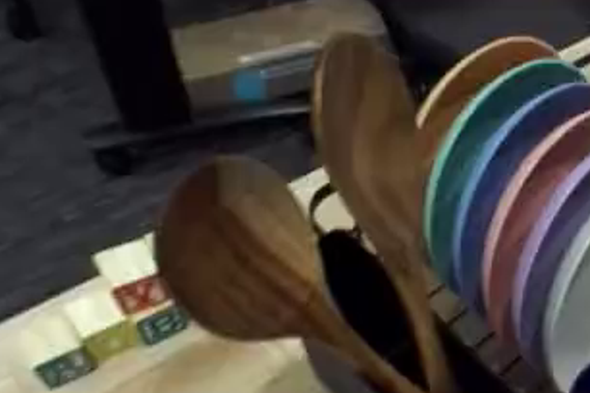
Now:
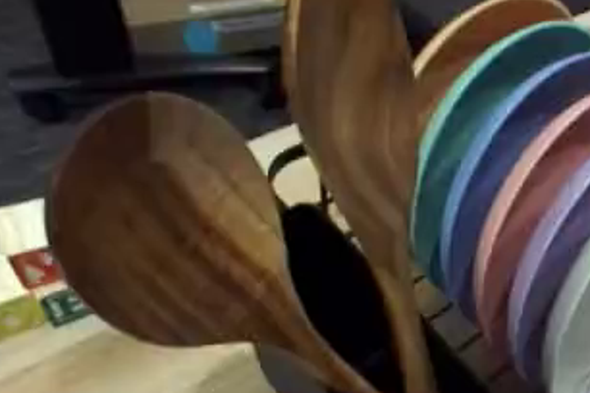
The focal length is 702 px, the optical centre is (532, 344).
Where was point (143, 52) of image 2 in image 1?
[199, 105]
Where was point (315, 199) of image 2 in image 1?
[347, 227]
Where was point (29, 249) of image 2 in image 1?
[127, 282]
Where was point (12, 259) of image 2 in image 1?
[114, 291]
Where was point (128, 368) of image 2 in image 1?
[206, 377]
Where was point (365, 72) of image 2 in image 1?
[375, 125]
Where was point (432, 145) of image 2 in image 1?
[440, 174]
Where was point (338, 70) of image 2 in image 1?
[353, 126]
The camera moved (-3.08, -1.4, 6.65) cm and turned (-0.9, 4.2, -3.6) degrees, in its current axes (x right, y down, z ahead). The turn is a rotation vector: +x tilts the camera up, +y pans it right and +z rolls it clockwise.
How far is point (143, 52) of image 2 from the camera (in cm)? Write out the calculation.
In image 1: (199, 105)
Lens distortion: small
Corrected for the turn = (199, 105) rotated by (0.9, -4.2, 3.6) degrees = (148, 60)
Parallax in y = 60 - 52 = 8 px, too small to triangulate
Depth by eye ~ 132.6 cm
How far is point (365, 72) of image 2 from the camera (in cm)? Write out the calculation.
In image 1: (375, 125)
Lens distortion: small
Corrected for the turn = (375, 125) rotated by (0.9, -4.2, 3.6) degrees = (334, 97)
Parallax in x = 334 - 365 = -31 px
Pixels from centre = 334 - 532 = -198 px
Depth = (focal length * move right - pixels from centre * move ahead) / parallax = (702 * (-3.08) - (-198) * 6.65) / (-31) = (-2162.16 - (-1316.7)) / (-31) = -845.46 / (-31) = 27.3 cm
